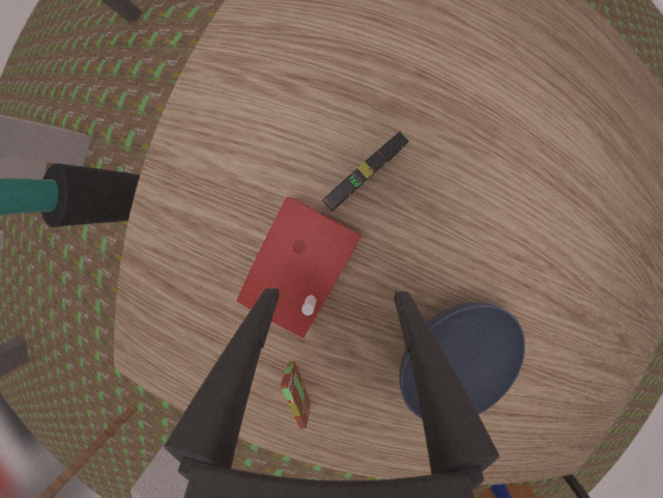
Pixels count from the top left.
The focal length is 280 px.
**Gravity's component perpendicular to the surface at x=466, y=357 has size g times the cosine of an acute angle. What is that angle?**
Approximately 0 deg

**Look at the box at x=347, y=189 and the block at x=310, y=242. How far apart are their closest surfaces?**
Approximately 0.6 centimetres

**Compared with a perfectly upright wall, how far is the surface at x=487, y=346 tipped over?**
Approximately 55 deg

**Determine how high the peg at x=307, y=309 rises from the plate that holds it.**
Approximately 2.3 centimetres

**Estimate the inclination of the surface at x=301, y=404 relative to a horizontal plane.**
Approximately 89 deg

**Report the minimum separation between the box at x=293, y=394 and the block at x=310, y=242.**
Approximately 4.6 centimetres

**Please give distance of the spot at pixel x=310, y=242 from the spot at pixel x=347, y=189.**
Approximately 4.9 centimetres

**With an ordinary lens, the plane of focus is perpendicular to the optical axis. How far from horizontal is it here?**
Approximately 8 deg

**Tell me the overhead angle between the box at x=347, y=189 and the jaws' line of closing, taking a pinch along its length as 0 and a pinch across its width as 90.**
Approximately 44 deg

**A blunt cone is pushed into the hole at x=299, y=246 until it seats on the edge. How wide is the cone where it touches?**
Approximately 1.0 centimetres

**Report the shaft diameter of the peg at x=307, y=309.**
Approximately 0.8 centimetres

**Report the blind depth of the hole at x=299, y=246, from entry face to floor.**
Approximately 0.4 centimetres

